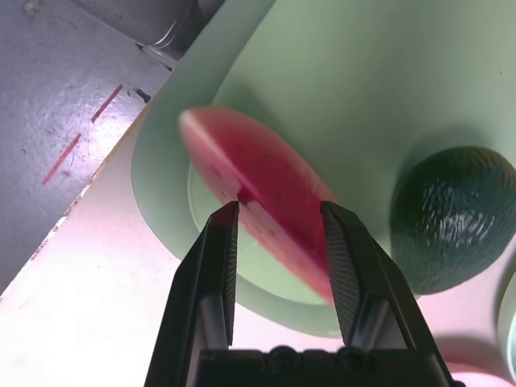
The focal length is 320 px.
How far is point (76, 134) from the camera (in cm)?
86.3
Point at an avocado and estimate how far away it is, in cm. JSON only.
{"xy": [454, 203], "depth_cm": 15.2}
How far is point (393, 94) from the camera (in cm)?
16.5
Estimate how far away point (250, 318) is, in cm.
20.2
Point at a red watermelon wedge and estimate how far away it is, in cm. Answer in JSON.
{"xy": [244, 161], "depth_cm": 12.8}
